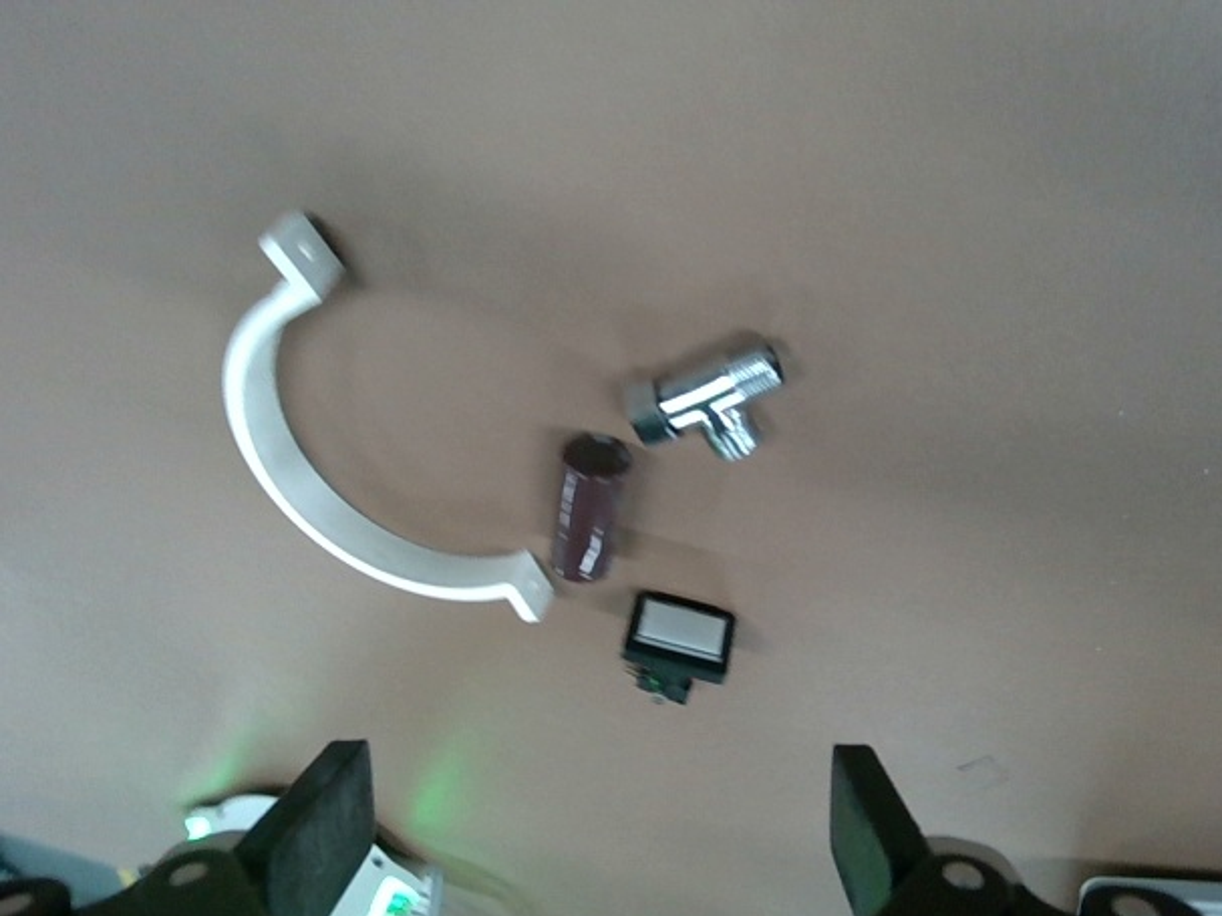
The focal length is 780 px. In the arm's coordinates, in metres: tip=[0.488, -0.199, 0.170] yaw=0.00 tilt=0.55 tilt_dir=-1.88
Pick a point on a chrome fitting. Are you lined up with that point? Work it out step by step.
Chrome fitting: at (709, 395)
Where the gripper would land: (697, 418)
Offset right in the picture: about 0.004 m
Offset up in the picture: about 0.009 m
Picture right, in the arm's axes = (cos(yaw), sin(yaw)) = (cos(0.00), sin(0.00)) = (1.000, 0.000)
Picture up, in the arm's axes = (-sin(yaw), cos(yaw)) = (0.000, 1.000)
Move = offset right * picture right + offset up * picture up = 0.004 * (1.000, 0.000) + 0.009 * (0.000, 1.000) = (0.004, 0.009) m
New position = tip + move = (0.488, -0.199) + (0.004, 0.009) = (0.492, -0.190) m
Distance to move = sqrt(0.004^2 + 0.009^2) = 0.010 m
Lined up (within 0.02 m)? 0.010 < 0.02, so yes
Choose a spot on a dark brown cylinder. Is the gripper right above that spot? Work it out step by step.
Dark brown cylinder: at (588, 510)
Where the gripper would land: (697, 418)
Offset right in the picture: about -0.043 m
Offset up in the picture: about -0.044 m
Picture right, in the arm's axes = (cos(yaw), sin(yaw)) = (cos(0.00), sin(0.00)) = (1.000, 0.000)
Picture up, in the arm's axes = (-sin(yaw), cos(yaw)) = (0.000, 1.000)
Move = offset right * picture right + offset up * picture up = -0.043 * (1.000, 0.000) + (-0.044) * (0.000, 1.000) = (-0.043, -0.044) m
New position = tip + move = (0.488, -0.199) + (-0.043, -0.044) = (0.445, -0.243) m
Distance to move = sqrt((-0.043)^2 + (-0.044)^2) = 0.062 m
Lined up (within 0.02 m)? 0.062 >= 0.02, so no
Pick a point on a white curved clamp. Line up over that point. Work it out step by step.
White curved clamp: at (298, 484)
Where the gripper would land: (697, 418)
Offset right in the picture: about -0.187 m
Offset up in the picture: about -0.056 m
Picture right, in the arm's axes = (cos(yaw), sin(yaw)) = (cos(0.00), sin(0.00)) = (1.000, 0.000)
Picture up, in the arm's axes = (-sin(yaw), cos(yaw)) = (0.000, 1.000)
Move = offset right * picture right + offset up * picture up = -0.187 * (1.000, 0.000) + (-0.056) * (0.000, 1.000) = (-0.187, -0.056) m
New position = tip + move = (0.488, -0.199) + (-0.187, -0.056) = (0.301, -0.255) m
Distance to move = sqrt((-0.187)^2 + (-0.056)^2) = 0.195 m
Lined up to begin with (within 0.02 m)? 0.195 >= 0.02, so no
